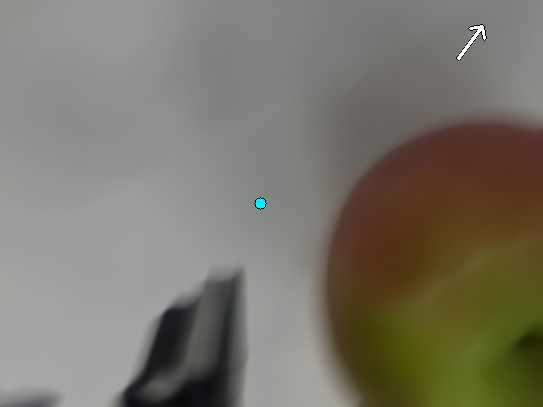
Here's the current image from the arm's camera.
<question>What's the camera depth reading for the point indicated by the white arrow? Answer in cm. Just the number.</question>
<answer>17.5</answer>
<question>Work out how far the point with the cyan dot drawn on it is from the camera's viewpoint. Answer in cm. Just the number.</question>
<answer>18.4</answer>
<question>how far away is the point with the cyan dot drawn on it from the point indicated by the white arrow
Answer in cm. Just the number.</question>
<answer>6.2</answer>
